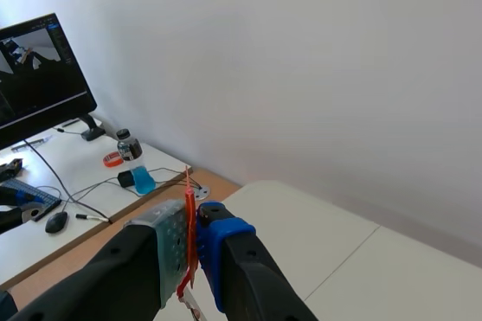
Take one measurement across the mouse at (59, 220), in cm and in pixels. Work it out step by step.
Real size ≈ 8.3 cm
Edge pixels: (46, 231), (67, 214)
Size in pixels = √((67 − 46)² + (231 − 214)²) = 27 px
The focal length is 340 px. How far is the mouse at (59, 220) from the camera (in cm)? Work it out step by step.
Distance from the camera = focal length × real size / size in pixels = 340 × 8.3 / 27 = 104.5 cm
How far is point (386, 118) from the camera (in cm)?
59.2
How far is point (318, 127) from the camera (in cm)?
72.4
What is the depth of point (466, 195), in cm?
55.9
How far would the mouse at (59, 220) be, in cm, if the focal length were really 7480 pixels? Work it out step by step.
Distance from the camera = focal length × real size / size in pixels = 7480 × 8.3 / 27 = 2299.4 cm
